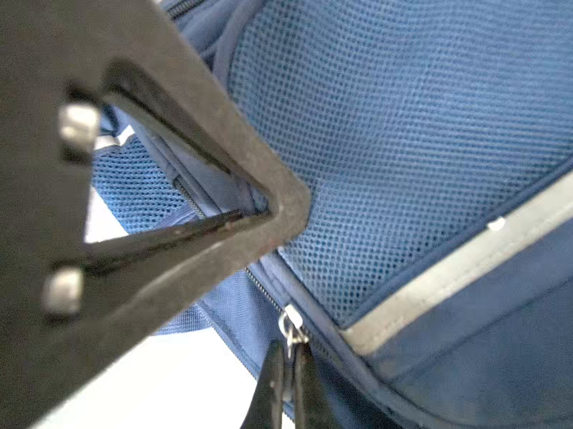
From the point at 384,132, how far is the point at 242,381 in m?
0.18

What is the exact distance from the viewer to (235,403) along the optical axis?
0.17 m

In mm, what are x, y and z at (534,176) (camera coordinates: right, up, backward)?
(78, 11, -75)

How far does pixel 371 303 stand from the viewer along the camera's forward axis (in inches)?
3.35

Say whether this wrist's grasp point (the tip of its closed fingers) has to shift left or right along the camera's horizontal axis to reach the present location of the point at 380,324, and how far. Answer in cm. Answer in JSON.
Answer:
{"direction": "right", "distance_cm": 3.3}

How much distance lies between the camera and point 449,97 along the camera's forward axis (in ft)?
0.25

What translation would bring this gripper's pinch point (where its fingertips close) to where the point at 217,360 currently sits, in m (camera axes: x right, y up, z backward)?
(-0.051, -0.051, -0.085)

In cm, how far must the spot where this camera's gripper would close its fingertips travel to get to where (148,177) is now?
10.4

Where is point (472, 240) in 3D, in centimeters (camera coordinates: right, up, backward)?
(6.1, -0.8, -7.7)

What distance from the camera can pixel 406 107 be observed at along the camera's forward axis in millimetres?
78

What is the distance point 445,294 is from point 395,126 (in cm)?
5.6

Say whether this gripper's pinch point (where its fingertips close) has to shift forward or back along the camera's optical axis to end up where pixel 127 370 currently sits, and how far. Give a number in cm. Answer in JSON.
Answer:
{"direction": "forward", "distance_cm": 9.9}

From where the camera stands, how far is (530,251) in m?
0.07

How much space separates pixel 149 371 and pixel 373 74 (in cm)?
23.6

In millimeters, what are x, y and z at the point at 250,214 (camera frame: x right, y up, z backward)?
(-12, 0, -80)

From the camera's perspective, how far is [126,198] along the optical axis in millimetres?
128

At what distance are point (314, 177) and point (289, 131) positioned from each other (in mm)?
18

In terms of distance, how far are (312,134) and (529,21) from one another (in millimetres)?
76

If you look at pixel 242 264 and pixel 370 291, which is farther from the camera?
pixel 370 291

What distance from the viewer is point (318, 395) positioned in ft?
0.21

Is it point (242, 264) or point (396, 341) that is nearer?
point (242, 264)

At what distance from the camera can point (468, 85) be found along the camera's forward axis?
0.08 metres

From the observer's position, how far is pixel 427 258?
8.1cm
